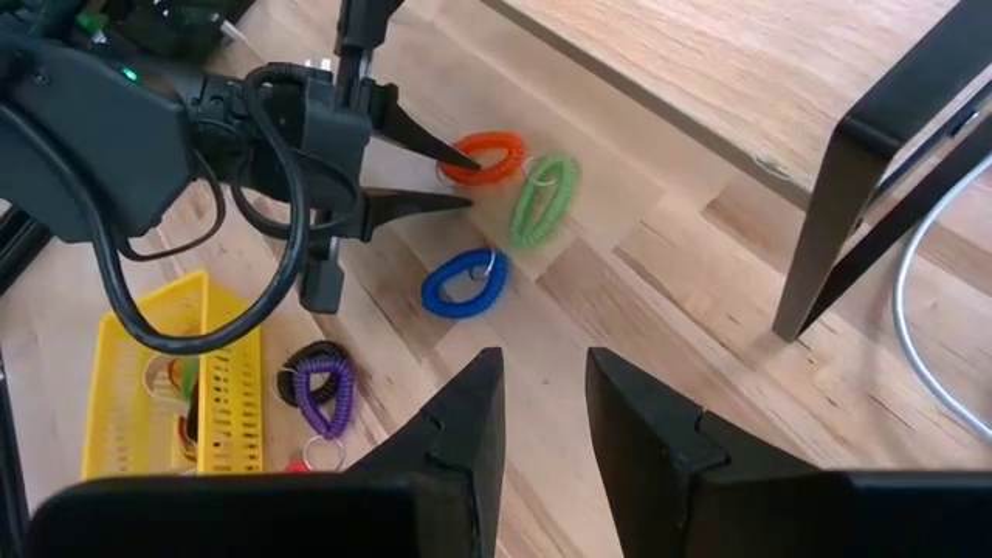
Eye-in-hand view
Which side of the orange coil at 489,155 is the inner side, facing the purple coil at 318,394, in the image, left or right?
left
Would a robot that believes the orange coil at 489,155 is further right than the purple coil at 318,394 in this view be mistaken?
no
